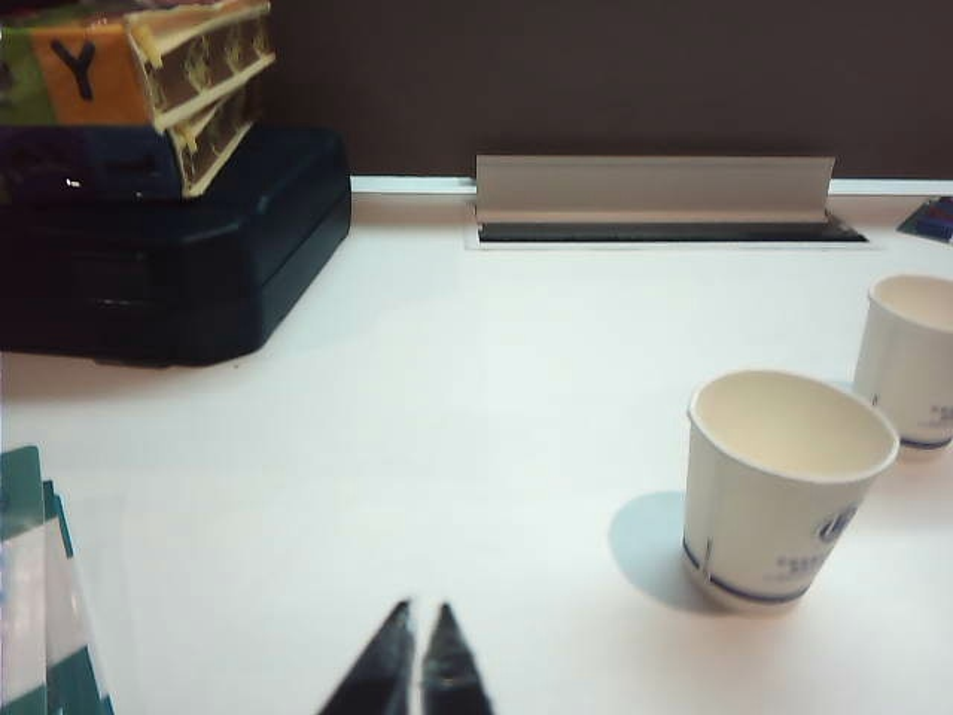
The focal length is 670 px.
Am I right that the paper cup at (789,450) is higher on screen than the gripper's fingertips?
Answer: yes
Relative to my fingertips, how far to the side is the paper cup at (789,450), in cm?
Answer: 14 right
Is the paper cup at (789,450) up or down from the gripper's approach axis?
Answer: down
